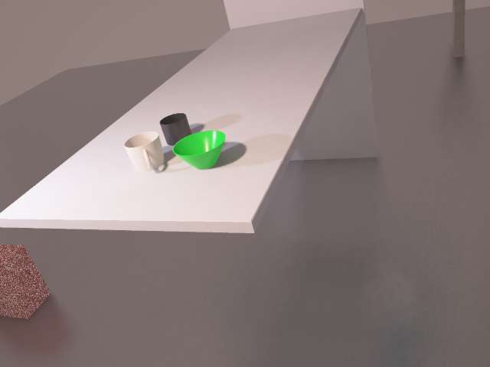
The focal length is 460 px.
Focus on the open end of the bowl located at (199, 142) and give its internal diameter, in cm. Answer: 12.3 centimetres.
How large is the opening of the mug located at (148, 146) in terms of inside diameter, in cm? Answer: 8.6 centimetres.
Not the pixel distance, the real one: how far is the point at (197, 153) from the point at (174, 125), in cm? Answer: 14.4 centimetres.
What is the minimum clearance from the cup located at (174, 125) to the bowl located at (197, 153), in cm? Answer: 10.9 centimetres.
